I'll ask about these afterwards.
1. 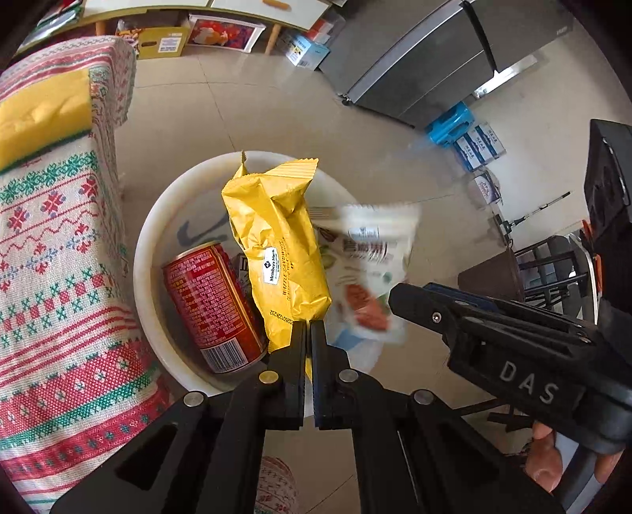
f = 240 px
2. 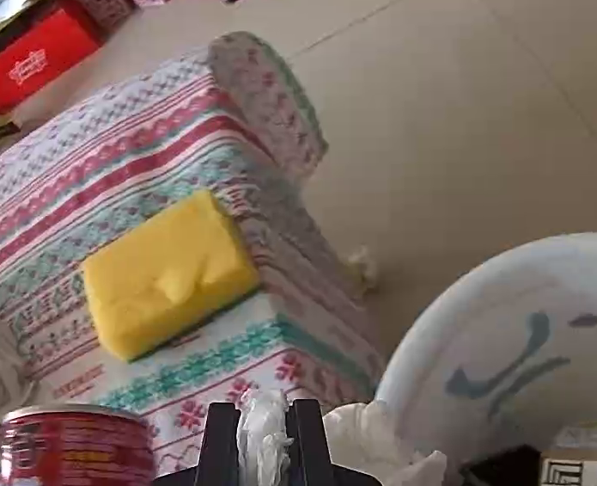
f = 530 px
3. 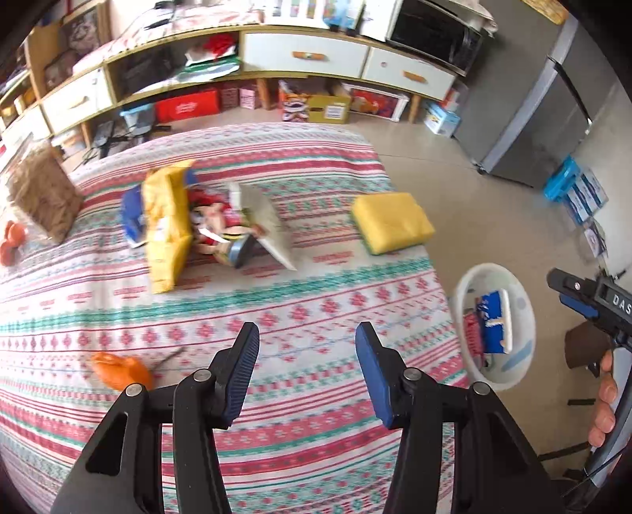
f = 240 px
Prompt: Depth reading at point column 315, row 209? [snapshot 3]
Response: approximately 0.272 m

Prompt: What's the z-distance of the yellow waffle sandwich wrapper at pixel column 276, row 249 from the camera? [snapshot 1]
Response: approximately 0.121 m

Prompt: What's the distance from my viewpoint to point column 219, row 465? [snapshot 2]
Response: approximately 0.094 m

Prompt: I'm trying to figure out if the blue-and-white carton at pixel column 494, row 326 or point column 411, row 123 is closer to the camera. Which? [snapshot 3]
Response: the blue-and-white carton at pixel column 494, row 326

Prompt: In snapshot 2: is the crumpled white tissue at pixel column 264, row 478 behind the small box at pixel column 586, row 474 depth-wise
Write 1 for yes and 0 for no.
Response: 0

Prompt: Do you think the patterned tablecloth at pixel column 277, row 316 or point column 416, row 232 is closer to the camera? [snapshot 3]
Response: the patterned tablecloth at pixel column 277, row 316

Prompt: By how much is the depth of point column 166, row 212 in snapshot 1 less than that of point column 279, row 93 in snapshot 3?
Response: 0.709 m

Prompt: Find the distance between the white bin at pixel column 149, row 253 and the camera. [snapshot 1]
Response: approximately 0.117 m

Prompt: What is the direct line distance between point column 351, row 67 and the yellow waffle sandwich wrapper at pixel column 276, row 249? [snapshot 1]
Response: approximately 1.194 m

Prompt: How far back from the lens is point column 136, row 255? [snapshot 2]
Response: approximately 0.335 m

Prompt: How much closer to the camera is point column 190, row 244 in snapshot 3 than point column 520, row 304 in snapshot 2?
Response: 0.077 m

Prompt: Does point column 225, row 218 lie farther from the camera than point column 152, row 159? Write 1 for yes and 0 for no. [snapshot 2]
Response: 0

